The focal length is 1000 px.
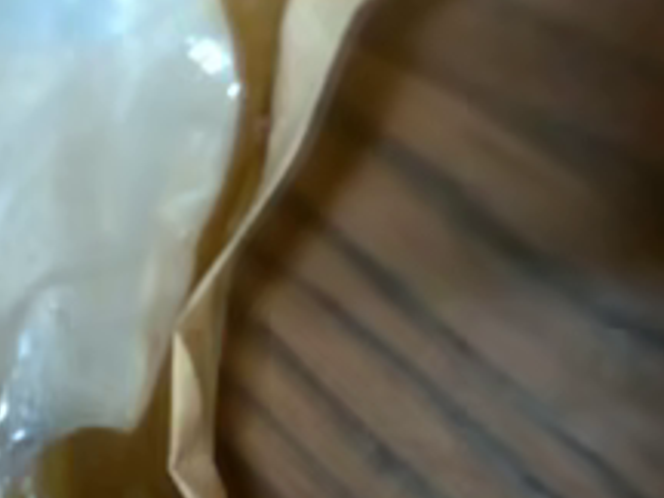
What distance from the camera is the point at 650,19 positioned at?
9.2 cm

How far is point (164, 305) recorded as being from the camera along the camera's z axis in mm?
87

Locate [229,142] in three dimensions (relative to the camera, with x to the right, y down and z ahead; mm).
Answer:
(-9, -10, 91)

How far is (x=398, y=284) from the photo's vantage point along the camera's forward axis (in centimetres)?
9.8

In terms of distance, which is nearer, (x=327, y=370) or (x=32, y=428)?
(x=32, y=428)

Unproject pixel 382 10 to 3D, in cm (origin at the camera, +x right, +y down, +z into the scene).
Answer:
(0.4, -2.2, 9.9)

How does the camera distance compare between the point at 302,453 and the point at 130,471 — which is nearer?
the point at 130,471

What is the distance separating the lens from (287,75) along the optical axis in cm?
9.6

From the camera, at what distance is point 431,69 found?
97 millimetres

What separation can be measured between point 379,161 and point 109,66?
27 millimetres

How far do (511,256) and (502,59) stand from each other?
0.017 metres

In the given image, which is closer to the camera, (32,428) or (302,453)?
(32,428)

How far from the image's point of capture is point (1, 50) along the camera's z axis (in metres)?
0.088

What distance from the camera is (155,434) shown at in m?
0.083

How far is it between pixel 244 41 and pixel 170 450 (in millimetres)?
37

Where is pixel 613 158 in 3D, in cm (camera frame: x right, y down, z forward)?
(2.2, -0.7, 9.2)

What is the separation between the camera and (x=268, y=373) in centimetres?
10.1

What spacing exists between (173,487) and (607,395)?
0.037 metres

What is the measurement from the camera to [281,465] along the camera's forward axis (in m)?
0.101

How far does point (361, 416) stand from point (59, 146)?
0.038m
